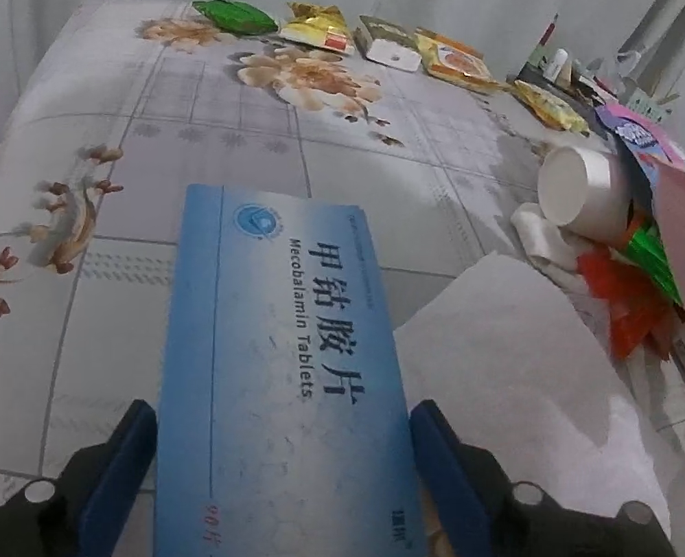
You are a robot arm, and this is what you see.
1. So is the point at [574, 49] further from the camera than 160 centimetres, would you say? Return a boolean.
false
